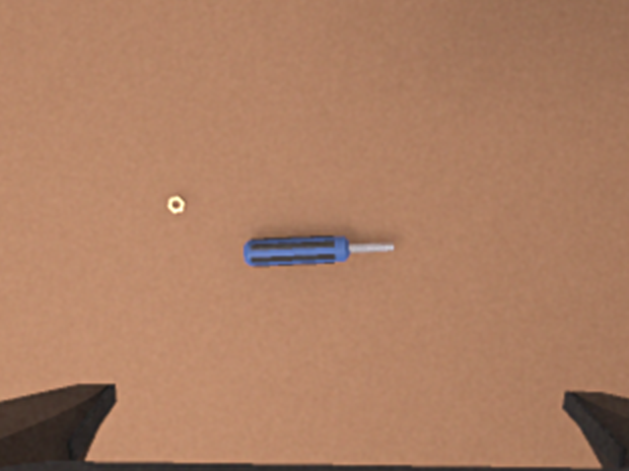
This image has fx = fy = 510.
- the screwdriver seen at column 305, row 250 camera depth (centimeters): 35.0
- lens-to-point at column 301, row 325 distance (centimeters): 38.0
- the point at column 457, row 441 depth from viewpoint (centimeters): 40.0
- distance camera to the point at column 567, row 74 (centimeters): 34.9
